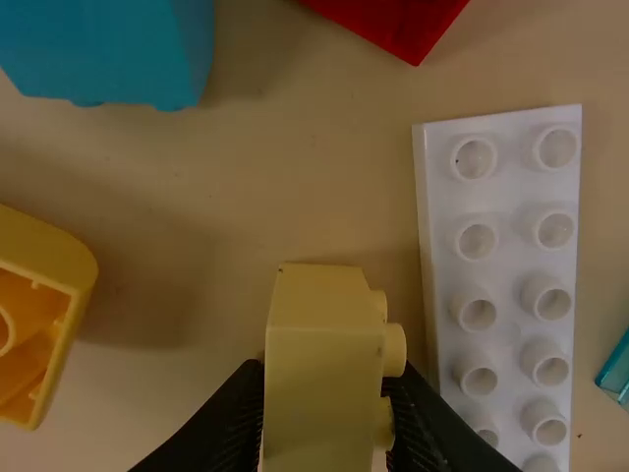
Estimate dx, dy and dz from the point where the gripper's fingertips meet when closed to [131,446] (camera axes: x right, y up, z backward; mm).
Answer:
(-51, -20, -5)

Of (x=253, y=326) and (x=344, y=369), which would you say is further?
(x=253, y=326)

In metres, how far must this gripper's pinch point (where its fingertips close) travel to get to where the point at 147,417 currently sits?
0.047

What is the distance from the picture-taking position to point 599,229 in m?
0.092

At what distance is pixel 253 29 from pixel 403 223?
53 millimetres

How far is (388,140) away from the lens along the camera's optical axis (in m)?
0.085

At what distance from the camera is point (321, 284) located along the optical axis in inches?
3.25

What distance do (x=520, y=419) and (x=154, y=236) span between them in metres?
0.099

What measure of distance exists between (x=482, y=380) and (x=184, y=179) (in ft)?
0.278

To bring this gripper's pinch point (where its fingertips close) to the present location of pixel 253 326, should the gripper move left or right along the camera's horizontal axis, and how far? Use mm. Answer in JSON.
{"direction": "left", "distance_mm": 18}

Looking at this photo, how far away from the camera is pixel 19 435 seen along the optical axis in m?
0.099

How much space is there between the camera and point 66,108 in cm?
8.1

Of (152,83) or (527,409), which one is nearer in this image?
(152,83)

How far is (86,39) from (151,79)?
0.40 inches

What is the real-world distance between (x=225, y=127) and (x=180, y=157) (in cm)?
1.2

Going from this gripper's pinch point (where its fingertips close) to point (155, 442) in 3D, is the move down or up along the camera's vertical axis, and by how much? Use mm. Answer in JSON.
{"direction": "down", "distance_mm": 19}

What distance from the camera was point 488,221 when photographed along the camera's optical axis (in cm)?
8.3

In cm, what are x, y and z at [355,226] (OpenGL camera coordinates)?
(0.7, 0.3, -8.9)

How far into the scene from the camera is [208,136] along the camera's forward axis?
84mm

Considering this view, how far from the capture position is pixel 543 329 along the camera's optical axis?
0.292ft

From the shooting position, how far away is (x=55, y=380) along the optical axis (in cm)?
7.5

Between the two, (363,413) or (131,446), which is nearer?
(363,413)

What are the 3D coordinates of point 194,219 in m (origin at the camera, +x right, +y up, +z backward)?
(-0.030, 0.005, -0.088)

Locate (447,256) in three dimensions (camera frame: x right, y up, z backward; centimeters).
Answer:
(2.8, -0.4, -8.8)
